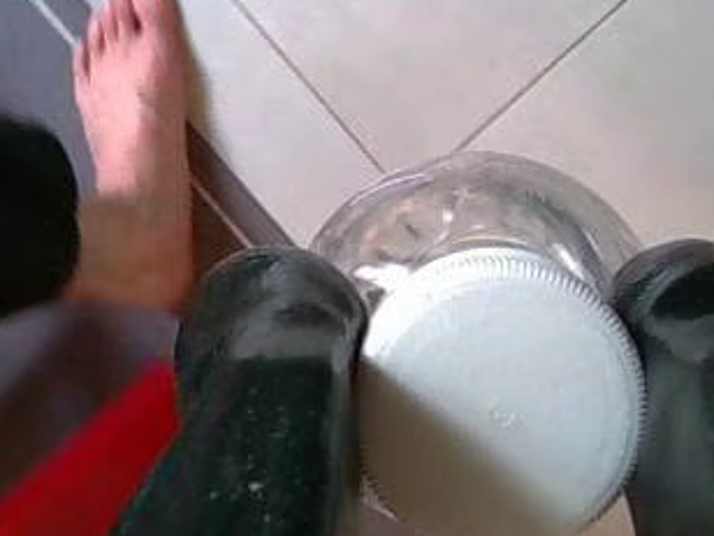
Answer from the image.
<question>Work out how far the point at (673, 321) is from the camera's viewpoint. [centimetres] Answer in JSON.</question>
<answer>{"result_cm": 8.3}</answer>
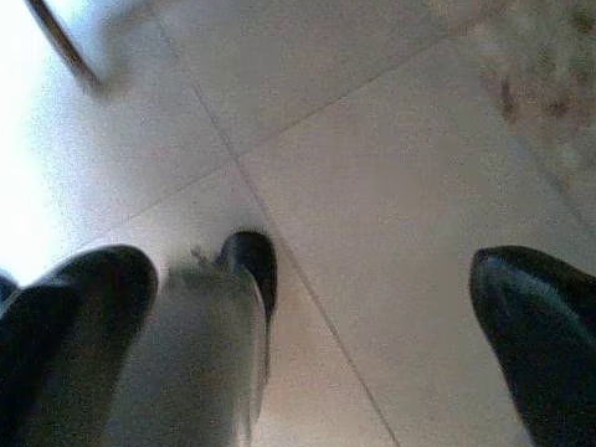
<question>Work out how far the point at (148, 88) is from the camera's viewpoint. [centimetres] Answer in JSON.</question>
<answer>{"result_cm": 64.0}</answer>
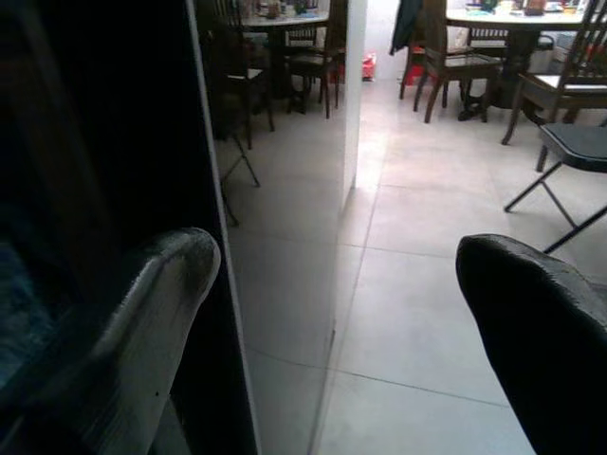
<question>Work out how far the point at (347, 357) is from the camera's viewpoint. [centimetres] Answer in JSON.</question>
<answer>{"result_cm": 99.8}</answer>
